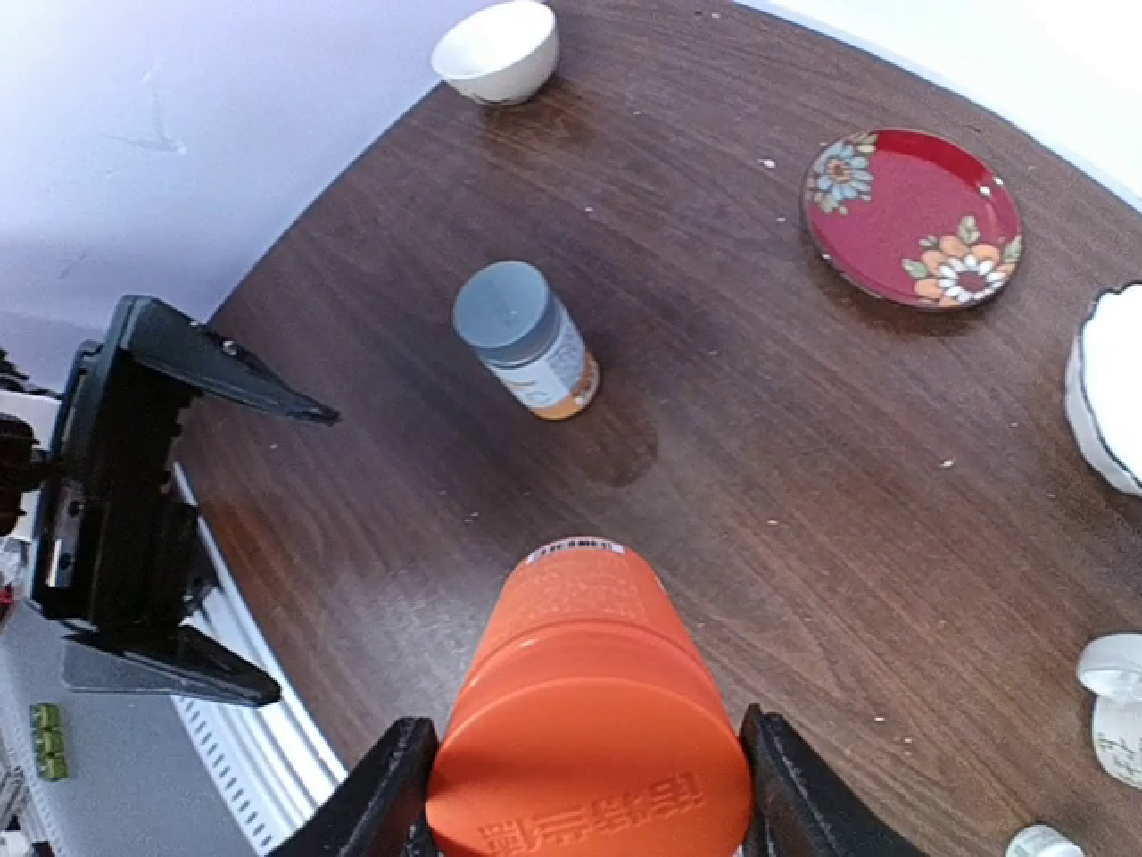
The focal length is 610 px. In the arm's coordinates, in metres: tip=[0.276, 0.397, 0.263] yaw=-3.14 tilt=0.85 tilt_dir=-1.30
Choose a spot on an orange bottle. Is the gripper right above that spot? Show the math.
Orange bottle: at (593, 745)
Where the gripper would land: (589, 748)
Gap right in the image ≈ 0.005 m
Gap up in the image ≈ 0.003 m
Image right, in the arm's axes = (cos(yaw), sin(yaw)) = (cos(-3.14), sin(-3.14)) = (-1.000, -0.002)
Image up, in the arm's axes = (-sin(yaw), cos(yaw)) = (0.002, -1.000)
Move = gap right · image right + gap up · image up = 0.005 · (-1.000, -0.002) + 0.003 · (0.002, -1.000) = (-0.005, -0.003) m
New position = tip + move = (0.276, 0.397) + (-0.005, -0.003) = (0.271, 0.394) m
Length of the move = √((-0.005)² + (-0.003)²) = 0.006 m
Lined up (within 0.02 m)? 0.006 < 0.02, so yes
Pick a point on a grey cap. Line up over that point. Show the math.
Grey cap: at (505, 313)
Where the gripper would land: (589, 748)
Gap right in the image ≈ -0.080 m
Gap up in the image ≈ 0.181 m
Image right, in the arm's axes = (cos(yaw), sin(yaw)) = (cos(-3.14), sin(-3.14)) = (-1.000, -0.002)
Image up, in the arm's axes = (-sin(yaw), cos(yaw)) = (0.002, -1.000)
Move = gap right · image right + gap up · image up = -0.080 · (-1.000, -0.002) + 0.181 · (0.002, -1.000) = (0.080, -0.181) m
New position = tip + move = (0.276, 0.397) + (0.080, -0.181) = (0.356, 0.216) m
Length of the move = √(0.080² + (-0.181)²) = 0.198 m
Lined up already (within 0.02 m)? 0.198 ≥ 0.02, so no
